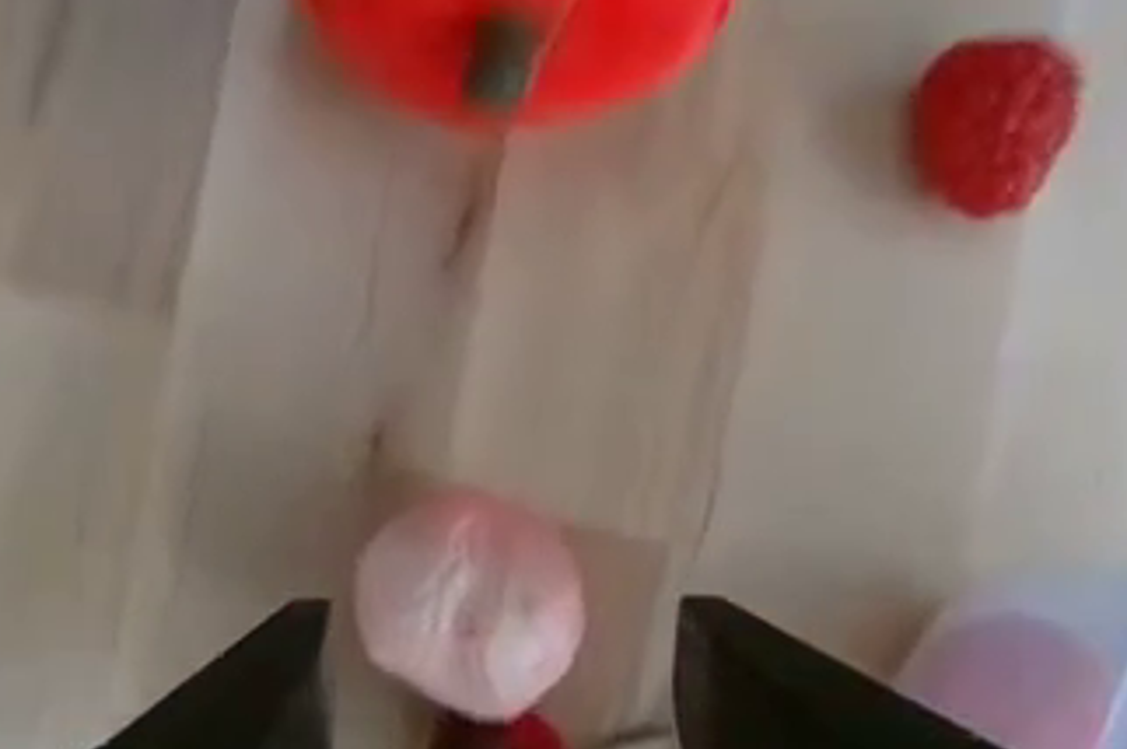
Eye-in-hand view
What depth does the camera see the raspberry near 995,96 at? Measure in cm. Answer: 16.9 centimeters.
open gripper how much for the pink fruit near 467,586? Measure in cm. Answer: 3.2 centimeters.
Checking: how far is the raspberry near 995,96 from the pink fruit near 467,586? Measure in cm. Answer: 10.9 centimeters.
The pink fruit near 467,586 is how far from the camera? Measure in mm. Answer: 149 millimeters.
